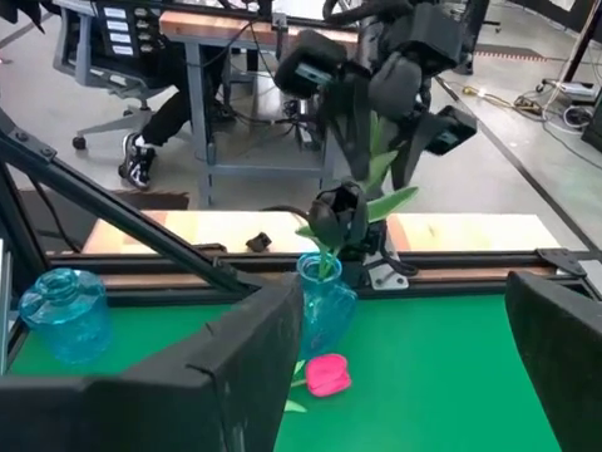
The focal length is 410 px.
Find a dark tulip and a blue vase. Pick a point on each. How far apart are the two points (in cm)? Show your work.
Dark tulip: at (337, 212), depth ≈ 42.3 cm
Blue vase: at (64, 301), depth ≈ 38.7 cm
Difference in the image plane ≈ 27.4 cm
Depth difference = 42.3 - 38.7 = 3.6 cm
Straight-line distance = sqrt(difference in the image plane^2 + depth difference^2) = sqrt(27.4^2 + 3.6^2) = 27.6 cm
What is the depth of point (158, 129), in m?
2.019
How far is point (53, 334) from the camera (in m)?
0.382
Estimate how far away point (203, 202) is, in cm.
187.4
